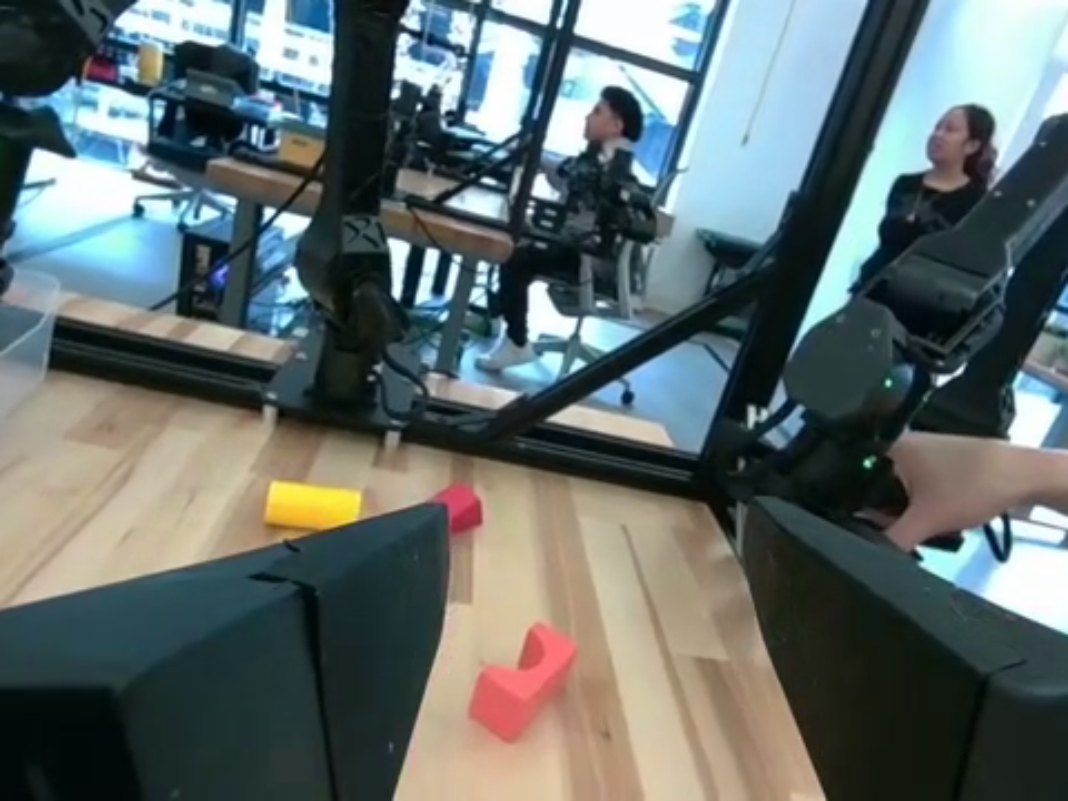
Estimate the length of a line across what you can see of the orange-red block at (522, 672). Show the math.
Physical span ≈ 6.6 cm
Edges: (486, 726), (554, 627)
Span in the image = √((554 − 486)² + (726 − 627)²) = 120 px
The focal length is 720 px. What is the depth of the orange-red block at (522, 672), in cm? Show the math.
Distance from the camera = focal length × physical span ÷ span in the image = 720 × 6.6 ÷ 120 = 39.6 cm
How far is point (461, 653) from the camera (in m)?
0.43
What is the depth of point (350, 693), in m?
0.07
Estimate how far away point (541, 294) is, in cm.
377.9
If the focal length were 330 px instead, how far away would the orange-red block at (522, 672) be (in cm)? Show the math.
Distance from the camera = focal length × physical span ÷ span in the image = 330 × 6.6 ÷ 120 = 18.1 cm
